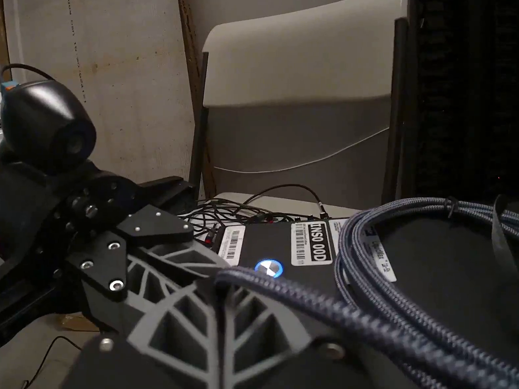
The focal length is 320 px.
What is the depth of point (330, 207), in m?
0.710
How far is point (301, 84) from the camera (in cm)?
69.4
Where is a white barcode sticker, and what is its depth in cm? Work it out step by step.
Pixel: (310, 240)
Opposite edges: (290, 244), (329, 242)
Span in pixels = √((329 - 290)² + (244 - 242)²) = 39 px
Actual span ≈ 2.6 cm
Depth = focal length × actual span / span in pixels = 320 × 2.6 / 39 = 21.3 cm
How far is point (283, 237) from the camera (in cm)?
23.1
